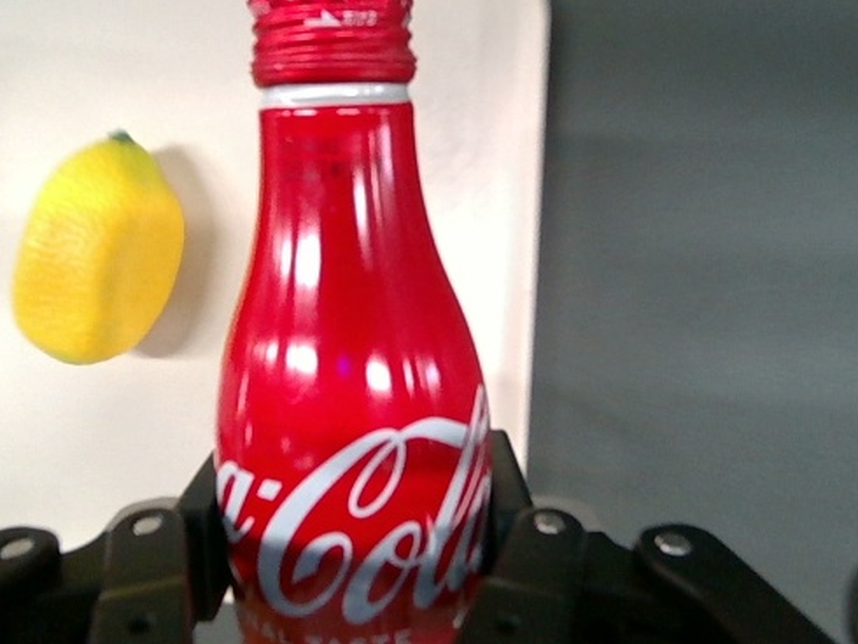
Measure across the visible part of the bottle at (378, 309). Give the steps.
Physical size: about 3.7 cm
Endpoints: (237, 309), (461, 309)
Size in pixels = 461 - 237 = 224 px
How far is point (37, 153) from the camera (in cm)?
28.3
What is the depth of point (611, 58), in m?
0.258
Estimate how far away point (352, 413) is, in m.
0.101
